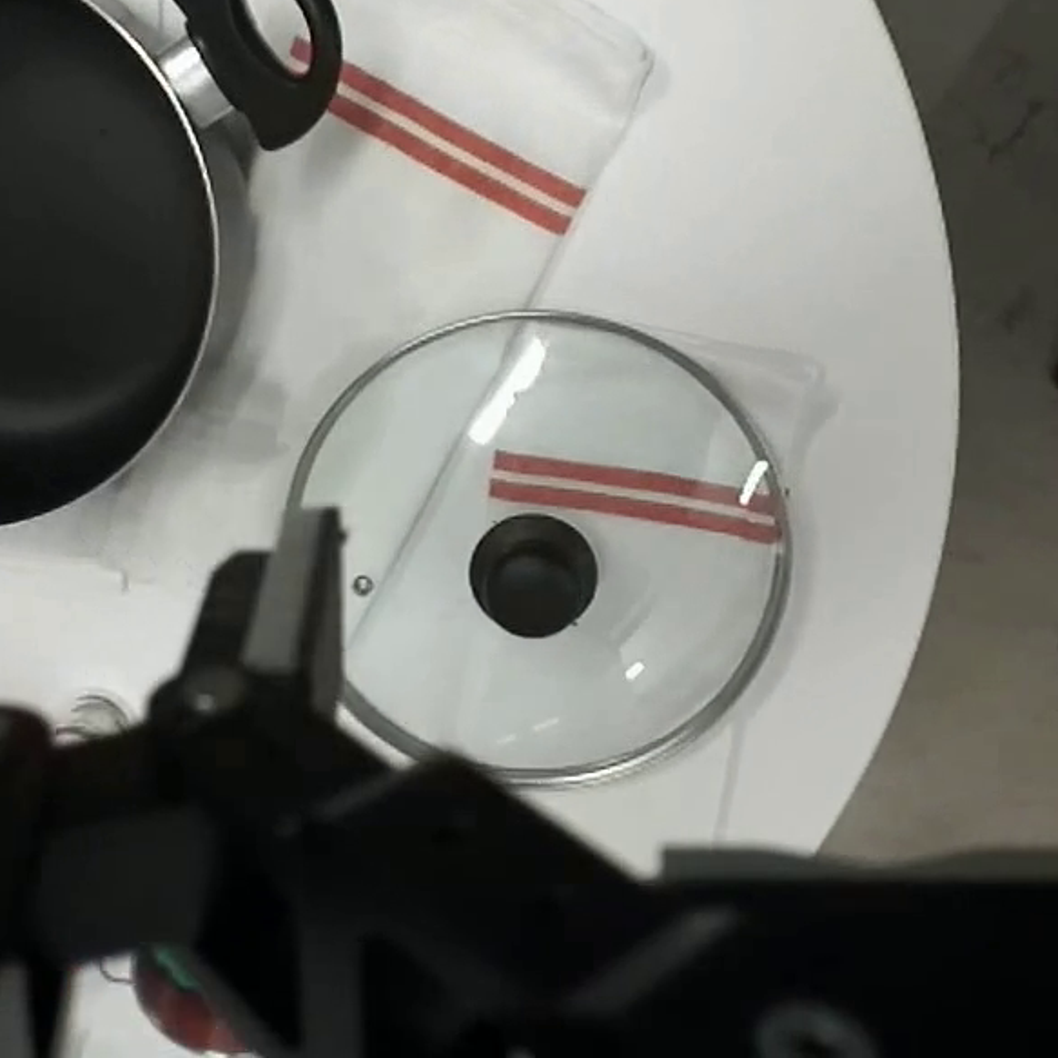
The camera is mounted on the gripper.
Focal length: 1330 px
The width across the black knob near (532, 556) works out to 5.7 cm.
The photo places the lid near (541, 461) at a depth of 65.4 cm.
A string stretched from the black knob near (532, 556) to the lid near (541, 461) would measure 6.4 cm.
